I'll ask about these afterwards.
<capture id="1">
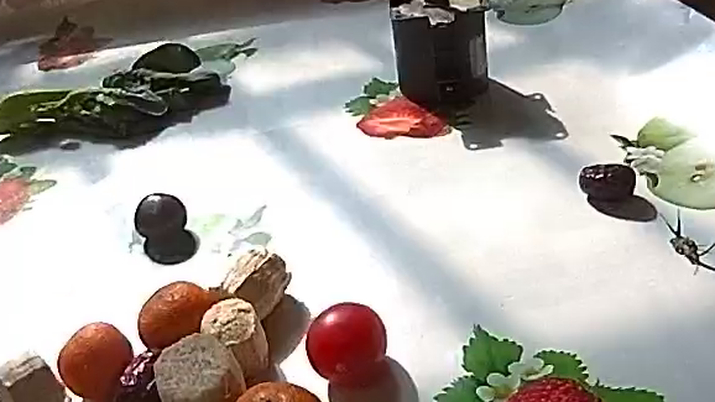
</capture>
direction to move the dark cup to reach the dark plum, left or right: left
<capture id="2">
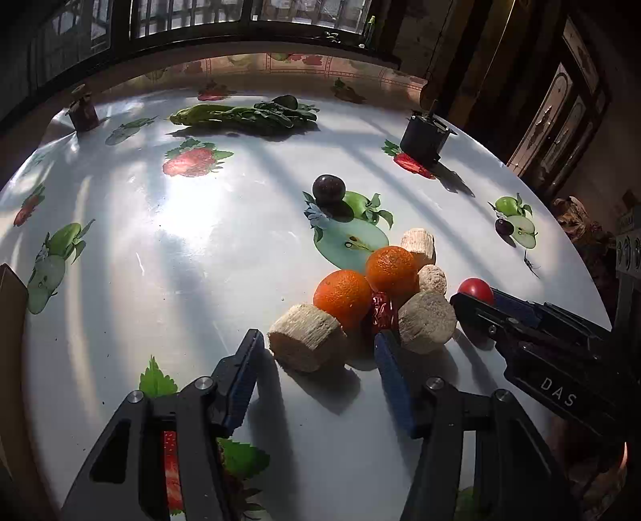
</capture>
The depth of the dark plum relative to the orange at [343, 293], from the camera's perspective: farther.
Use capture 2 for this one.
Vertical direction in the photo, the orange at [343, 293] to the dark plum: up.
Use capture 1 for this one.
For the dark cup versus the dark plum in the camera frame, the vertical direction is up.
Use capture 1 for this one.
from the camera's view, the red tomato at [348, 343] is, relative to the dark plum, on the right.
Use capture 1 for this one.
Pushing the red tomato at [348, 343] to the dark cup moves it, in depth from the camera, farther
